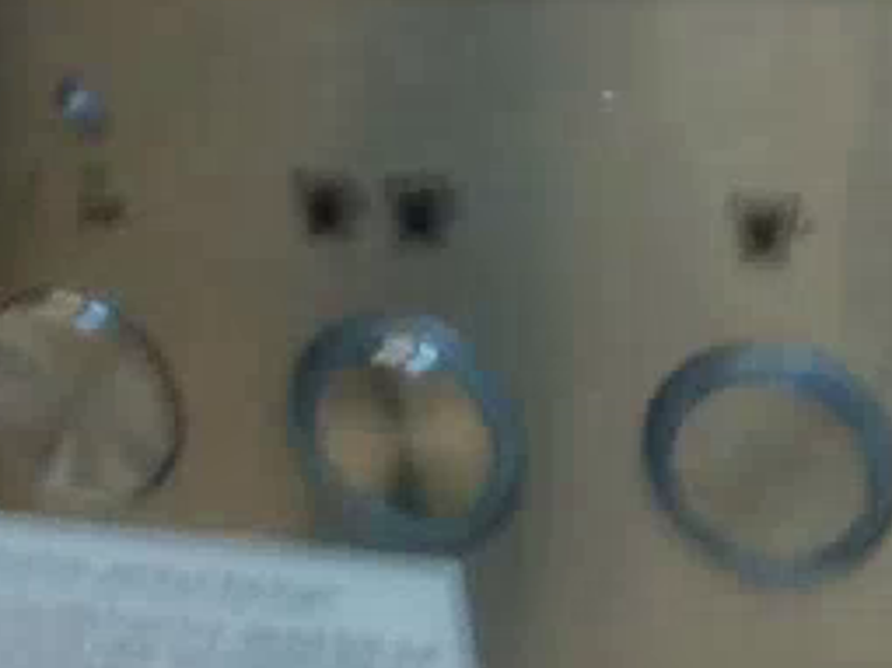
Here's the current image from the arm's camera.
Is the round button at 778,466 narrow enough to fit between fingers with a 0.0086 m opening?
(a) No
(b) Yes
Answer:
(a)
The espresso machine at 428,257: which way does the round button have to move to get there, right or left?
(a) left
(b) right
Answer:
(a)
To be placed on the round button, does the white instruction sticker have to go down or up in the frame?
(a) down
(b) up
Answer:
(b)
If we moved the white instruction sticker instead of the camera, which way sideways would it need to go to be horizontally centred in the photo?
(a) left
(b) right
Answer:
(b)
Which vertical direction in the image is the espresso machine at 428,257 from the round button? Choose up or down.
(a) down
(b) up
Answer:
(b)
